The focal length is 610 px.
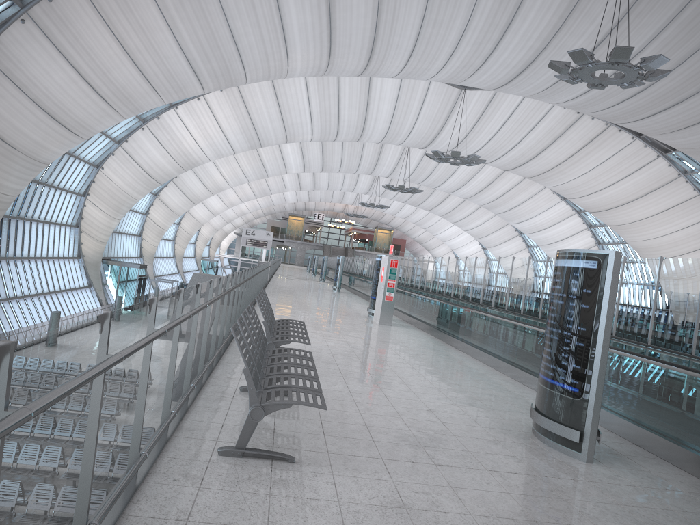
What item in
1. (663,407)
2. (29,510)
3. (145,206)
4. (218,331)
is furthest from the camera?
(145,206)

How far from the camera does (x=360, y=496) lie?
379 centimetres

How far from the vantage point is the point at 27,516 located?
210 cm

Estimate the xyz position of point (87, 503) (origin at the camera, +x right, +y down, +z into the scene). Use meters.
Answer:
(-1.15, 1.06, 2.66)

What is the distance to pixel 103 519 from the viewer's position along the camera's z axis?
2764 millimetres

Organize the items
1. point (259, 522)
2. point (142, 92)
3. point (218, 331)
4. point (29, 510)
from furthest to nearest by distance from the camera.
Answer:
point (142, 92) > point (218, 331) > point (259, 522) > point (29, 510)

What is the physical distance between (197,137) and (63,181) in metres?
9.54

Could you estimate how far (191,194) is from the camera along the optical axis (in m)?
62.5

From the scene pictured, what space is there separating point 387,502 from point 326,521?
0.55m

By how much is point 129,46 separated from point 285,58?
6.97 meters

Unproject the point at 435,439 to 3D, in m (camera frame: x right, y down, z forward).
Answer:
(0.76, 1.57, 5.39)

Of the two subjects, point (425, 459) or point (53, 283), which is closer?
point (425, 459)

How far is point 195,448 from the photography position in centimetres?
426

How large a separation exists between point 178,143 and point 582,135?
93.9ft

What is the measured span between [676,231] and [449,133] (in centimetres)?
1935

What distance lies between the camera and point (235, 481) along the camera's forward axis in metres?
3.75

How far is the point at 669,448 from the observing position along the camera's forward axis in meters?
5.77

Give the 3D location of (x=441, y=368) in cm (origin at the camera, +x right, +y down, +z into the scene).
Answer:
(148, 170, 976)

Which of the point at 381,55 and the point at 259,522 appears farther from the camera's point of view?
the point at 381,55

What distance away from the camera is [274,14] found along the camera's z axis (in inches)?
976

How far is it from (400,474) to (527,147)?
145 feet

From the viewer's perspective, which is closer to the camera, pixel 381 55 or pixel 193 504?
pixel 193 504

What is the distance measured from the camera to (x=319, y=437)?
16.2 ft
